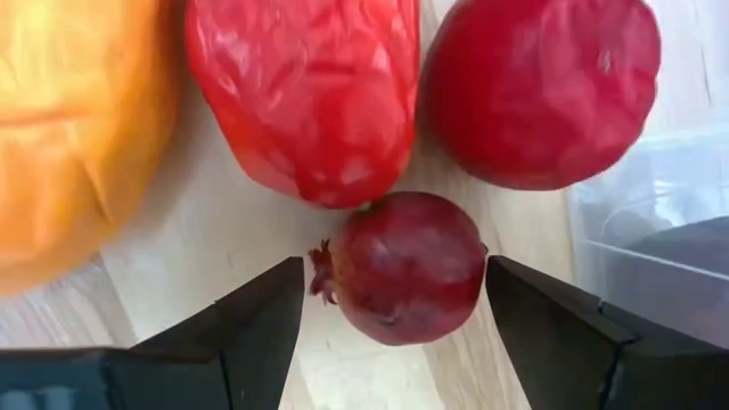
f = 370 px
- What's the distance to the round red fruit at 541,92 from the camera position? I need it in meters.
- About 0.093 m.
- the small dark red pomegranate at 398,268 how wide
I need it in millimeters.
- About 48 mm.
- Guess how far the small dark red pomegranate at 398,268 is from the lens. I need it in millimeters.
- About 104 mm.
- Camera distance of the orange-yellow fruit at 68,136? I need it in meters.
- About 0.075 m.
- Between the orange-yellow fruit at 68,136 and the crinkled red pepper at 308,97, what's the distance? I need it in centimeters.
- About 5.0 cm.
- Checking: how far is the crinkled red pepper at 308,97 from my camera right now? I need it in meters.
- About 0.084 m.
